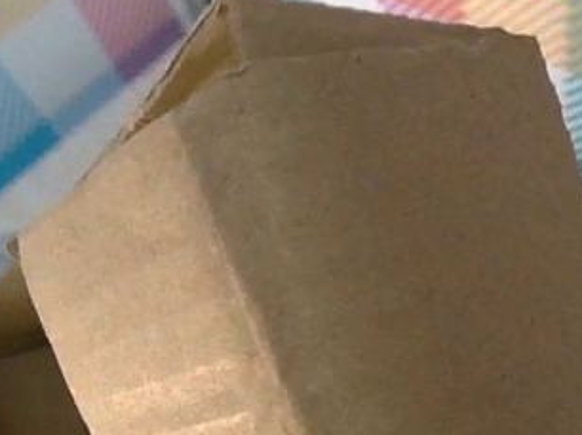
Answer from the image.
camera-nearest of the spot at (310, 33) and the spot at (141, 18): the spot at (310, 33)
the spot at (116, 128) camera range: 0.724 m
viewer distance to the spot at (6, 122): 0.759 m
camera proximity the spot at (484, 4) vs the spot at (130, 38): the spot at (484, 4)
